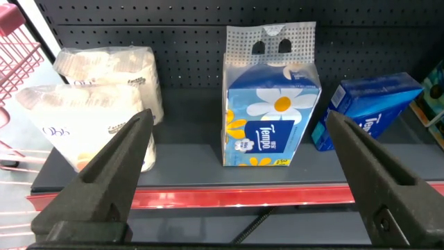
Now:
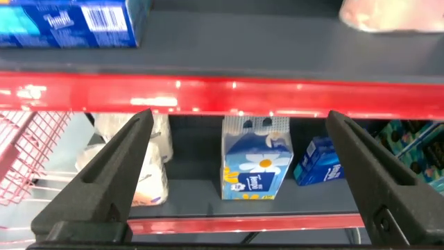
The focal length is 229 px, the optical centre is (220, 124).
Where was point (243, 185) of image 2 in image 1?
[252, 143]
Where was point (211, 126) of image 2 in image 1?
[210, 87]
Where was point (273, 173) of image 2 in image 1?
[292, 123]
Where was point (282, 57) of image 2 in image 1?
out of view
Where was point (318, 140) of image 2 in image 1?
[347, 84]
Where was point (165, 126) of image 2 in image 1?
[151, 71]
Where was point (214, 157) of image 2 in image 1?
[214, 118]
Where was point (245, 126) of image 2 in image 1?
[254, 52]
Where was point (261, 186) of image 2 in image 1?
[274, 144]
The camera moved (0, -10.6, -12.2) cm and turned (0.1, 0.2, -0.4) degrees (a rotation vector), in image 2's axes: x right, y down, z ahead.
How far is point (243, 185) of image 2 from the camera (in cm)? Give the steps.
Match in image 1: (252, 143)
Lens distortion: small
Without the rotation = (252, 143) rotated by (-0.1, -0.2, 0.4) degrees = (251, 144)
Parallax in y = 144 - 185 = -41 px
Pixels from centre = 144 - 124 = 20 px
Depth = (focal length * move down - pixels from centre * move ahead) / parallax = (229 * (-10.6) - 20 * (-12.2)) / (-41) = (-2427.4 - (-244)) / (-41) = -2183.4 / (-41) = 53.3 cm
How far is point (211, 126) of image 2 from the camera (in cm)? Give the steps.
Match in image 1: (210, 87)
Lens distortion: small
Without the rotation = (210, 87) rotated by (-0.1, -0.2, 0.4) degrees = (209, 87)
Parallax in y = 87 - 126 = -39 px
Pixels from centre = 87 - 124 = -37 px
Depth = (focal length * move down - pixels from centre * move ahead) / parallax = (229 * (-10.6) - (-37) * (-12.2)) / (-39) = (-2427.4 - 451.4) / (-39) = -2878.8 / (-39) = 73.8 cm
